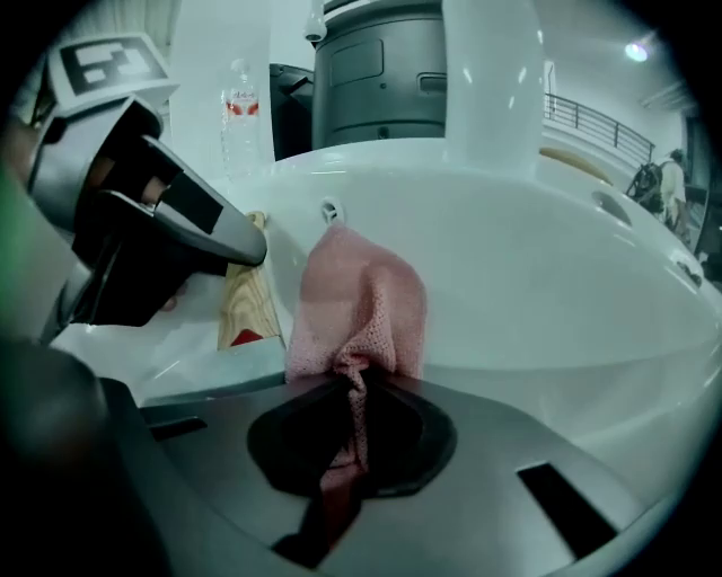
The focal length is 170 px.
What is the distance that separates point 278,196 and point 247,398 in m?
0.175

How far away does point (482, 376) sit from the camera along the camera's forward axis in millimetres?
74

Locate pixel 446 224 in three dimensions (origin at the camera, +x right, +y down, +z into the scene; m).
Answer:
(0.041, -0.028, 0.073)

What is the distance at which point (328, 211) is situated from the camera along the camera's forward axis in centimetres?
11.9

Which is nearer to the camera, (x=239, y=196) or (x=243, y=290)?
(x=243, y=290)

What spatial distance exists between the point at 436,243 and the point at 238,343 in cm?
12.1

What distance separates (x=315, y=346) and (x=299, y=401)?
0.043 m

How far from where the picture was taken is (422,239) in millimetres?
82

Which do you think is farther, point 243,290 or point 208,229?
point 243,290

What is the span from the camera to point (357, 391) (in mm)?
93

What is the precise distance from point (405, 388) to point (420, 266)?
2.55 inches

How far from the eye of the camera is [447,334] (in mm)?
85

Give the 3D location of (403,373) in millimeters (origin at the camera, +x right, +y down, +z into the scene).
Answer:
(28, 56, 99)

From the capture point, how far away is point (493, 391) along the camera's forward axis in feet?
0.227

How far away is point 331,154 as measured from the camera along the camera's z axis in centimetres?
19.9

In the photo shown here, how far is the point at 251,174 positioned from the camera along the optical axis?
0.236 m

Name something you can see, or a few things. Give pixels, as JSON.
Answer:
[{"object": "pink scrubber", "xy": [361, 304]}]

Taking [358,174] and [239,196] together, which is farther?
[239,196]
